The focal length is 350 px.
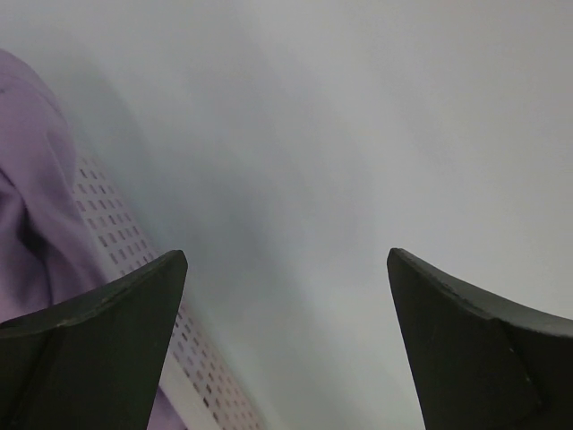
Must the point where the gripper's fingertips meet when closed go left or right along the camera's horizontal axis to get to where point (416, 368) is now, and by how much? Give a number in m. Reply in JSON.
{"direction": "right", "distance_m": 0.045}

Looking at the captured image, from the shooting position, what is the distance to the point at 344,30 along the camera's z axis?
22.7 cm

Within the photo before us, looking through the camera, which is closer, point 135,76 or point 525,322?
point 525,322

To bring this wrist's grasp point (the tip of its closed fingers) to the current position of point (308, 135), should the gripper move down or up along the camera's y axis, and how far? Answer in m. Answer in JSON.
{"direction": "up", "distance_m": 0.073}

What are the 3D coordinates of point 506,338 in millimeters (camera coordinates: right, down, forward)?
(43, 25, 70)

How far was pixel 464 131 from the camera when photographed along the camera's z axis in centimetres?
23.1

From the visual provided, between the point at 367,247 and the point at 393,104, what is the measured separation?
0.10 meters

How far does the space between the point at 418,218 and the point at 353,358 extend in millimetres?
117

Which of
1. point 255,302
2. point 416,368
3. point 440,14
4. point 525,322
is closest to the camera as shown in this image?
point 525,322

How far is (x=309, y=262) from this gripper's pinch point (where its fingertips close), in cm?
11.0

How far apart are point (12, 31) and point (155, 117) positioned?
0.12 meters

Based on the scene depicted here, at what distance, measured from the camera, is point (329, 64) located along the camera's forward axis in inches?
9.11

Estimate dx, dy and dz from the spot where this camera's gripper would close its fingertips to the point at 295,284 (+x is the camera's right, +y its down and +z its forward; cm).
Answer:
(0.4, 3.3, 11.1)

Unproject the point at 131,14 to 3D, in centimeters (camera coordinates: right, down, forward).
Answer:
(-11.0, -13.7, 23.6)

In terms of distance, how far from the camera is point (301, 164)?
0.803ft

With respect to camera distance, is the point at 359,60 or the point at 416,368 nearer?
the point at 416,368

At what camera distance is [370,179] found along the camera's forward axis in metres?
0.24

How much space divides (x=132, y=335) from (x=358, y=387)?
0.717 ft

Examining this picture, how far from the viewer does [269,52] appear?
0.766 feet

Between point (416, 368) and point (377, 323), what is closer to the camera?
point (416, 368)

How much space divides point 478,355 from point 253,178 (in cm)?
19.2

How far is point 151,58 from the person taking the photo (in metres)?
0.24

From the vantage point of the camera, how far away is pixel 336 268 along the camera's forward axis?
256 millimetres

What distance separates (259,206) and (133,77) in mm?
126

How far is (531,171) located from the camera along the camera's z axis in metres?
0.23

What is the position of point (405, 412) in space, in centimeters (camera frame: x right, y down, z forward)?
(8.8, 15.3, 26.9)

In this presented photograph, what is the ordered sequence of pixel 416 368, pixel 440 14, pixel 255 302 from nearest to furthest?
pixel 416 368, pixel 440 14, pixel 255 302
